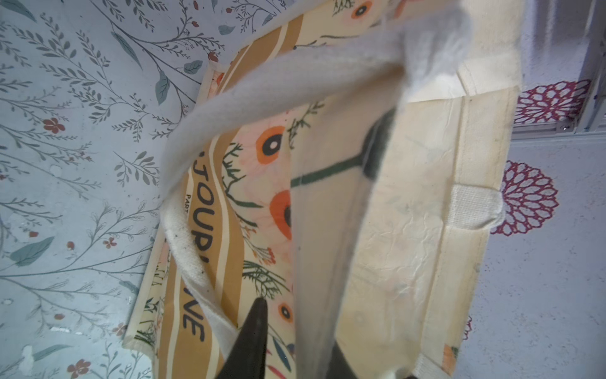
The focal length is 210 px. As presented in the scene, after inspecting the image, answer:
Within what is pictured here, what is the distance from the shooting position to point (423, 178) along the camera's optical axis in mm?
224

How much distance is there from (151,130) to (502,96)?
0.359 metres

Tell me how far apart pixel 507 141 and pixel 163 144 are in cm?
36.6

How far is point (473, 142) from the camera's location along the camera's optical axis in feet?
0.644

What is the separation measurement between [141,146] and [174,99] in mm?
72

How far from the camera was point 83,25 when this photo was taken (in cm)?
22.1

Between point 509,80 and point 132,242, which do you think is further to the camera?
point 132,242

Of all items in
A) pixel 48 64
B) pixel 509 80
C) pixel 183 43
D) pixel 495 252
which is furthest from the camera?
pixel 495 252

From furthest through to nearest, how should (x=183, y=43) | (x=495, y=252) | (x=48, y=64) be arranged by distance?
(x=495, y=252) > (x=183, y=43) > (x=48, y=64)

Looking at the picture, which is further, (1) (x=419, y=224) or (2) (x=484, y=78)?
(1) (x=419, y=224)

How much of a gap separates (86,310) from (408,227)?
371 millimetres

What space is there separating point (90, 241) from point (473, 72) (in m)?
0.392

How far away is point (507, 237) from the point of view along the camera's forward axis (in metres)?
0.590

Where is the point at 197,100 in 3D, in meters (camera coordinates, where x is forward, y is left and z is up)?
(0.299, 0.127, 0.115)

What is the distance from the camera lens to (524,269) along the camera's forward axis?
0.553 metres

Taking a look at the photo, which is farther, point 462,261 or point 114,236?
point 114,236

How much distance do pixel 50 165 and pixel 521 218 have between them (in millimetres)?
958

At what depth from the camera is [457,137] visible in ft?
0.656

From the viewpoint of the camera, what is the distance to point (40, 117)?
207 millimetres

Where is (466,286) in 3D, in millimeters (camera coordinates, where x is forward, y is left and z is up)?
(213, -180, -93)

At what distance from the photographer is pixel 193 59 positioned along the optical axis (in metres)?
0.292

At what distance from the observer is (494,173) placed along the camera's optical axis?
0.197 metres

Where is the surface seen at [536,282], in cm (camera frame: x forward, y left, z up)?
(53.4, -62.5, -22.4)
